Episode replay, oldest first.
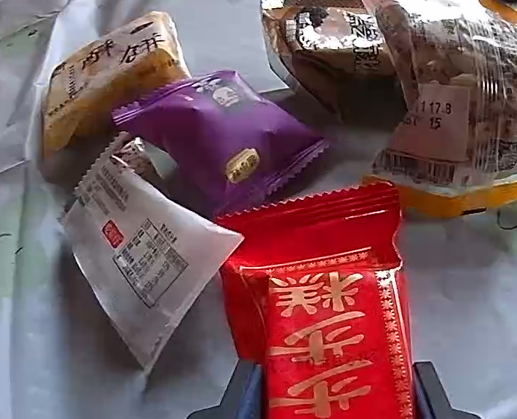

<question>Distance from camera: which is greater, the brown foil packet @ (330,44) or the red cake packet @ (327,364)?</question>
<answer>brown foil packet</answer>
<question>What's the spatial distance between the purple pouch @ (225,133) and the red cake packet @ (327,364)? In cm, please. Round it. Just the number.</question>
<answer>9</answer>
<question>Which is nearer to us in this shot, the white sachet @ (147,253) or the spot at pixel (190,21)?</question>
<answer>white sachet @ (147,253)</answer>
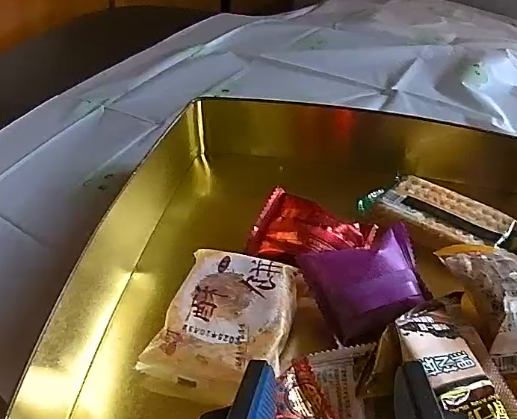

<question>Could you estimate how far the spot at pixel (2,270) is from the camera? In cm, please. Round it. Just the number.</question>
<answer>29</answer>
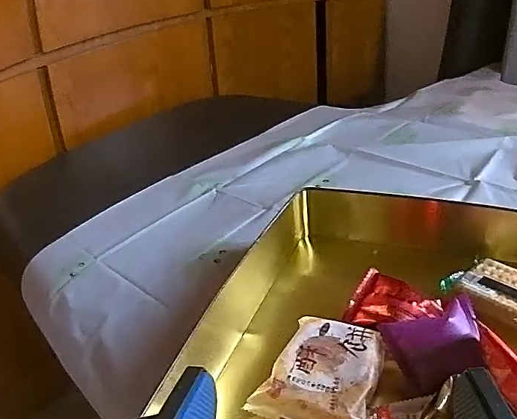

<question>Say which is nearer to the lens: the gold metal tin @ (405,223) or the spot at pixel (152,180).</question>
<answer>gold metal tin @ (405,223)</answer>
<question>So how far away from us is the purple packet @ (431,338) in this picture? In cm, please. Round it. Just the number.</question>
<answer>25</answer>
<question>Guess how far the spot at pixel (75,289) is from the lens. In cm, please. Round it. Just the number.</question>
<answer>40</answer>
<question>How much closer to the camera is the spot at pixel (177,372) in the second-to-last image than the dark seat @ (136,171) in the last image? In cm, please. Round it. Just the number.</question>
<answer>42</answer>
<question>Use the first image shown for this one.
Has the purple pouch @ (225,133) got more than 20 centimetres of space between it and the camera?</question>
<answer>no</answer>
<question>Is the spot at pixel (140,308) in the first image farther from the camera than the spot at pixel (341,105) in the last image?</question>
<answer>no</answer>
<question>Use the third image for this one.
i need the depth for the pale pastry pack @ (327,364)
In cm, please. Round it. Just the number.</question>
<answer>26</answer>
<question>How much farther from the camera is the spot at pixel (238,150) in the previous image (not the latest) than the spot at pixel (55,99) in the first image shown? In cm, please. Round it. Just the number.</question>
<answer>15</answer>
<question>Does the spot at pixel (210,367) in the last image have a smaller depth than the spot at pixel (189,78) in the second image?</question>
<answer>yes</answer>
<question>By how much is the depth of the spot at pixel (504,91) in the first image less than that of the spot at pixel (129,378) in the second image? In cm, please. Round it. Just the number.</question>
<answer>9</answer>
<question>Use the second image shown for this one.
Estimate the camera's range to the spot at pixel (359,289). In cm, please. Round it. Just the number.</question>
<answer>23</answer>
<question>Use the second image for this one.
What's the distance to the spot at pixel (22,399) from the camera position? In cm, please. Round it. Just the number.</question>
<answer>16</answer>
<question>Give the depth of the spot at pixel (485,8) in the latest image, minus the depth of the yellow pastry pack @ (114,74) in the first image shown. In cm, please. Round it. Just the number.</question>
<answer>83</answer>
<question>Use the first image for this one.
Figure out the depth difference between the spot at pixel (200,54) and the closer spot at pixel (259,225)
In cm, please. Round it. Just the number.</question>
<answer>10</answer>
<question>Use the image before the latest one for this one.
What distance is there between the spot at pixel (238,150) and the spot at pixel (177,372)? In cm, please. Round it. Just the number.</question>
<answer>20</answer>
